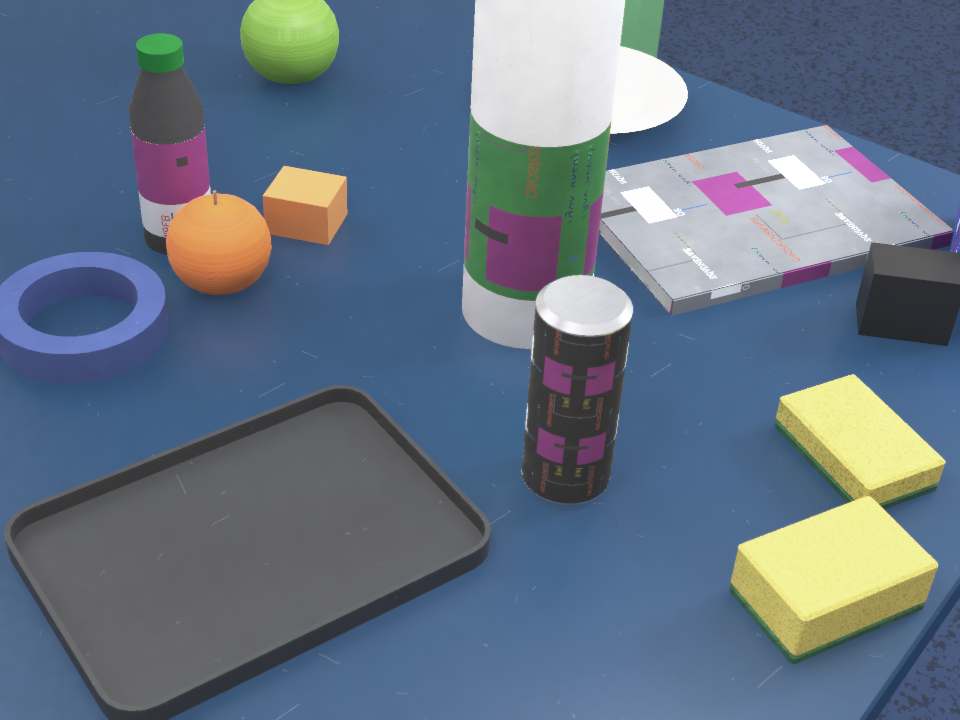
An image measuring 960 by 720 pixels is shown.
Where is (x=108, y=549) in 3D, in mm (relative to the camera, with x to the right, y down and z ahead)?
(-207, 105, 811)

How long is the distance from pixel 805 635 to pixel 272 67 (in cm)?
67.6

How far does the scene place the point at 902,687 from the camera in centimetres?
152.3

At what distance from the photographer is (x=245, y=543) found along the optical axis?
0.82 meters

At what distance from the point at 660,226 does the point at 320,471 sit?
1.129 ft

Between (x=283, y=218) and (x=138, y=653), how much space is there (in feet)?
1.28

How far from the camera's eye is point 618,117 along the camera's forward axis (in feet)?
3.96

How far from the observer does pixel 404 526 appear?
2.738ft

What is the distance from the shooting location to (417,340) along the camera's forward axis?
973mm

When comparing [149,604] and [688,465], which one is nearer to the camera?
[149,604]

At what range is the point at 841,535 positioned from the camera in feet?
2.61

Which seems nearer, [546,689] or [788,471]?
[546,689]

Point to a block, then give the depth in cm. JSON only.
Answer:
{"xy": [909, 294], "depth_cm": 97.1}

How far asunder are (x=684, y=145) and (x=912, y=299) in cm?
27.9

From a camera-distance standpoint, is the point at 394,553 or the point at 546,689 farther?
the point at 394,553

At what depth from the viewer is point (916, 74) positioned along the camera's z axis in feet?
8.50

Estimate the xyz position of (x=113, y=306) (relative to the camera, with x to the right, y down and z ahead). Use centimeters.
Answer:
(-24.8, -3.6, 98.7)

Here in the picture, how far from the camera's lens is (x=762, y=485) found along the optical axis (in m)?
0.88
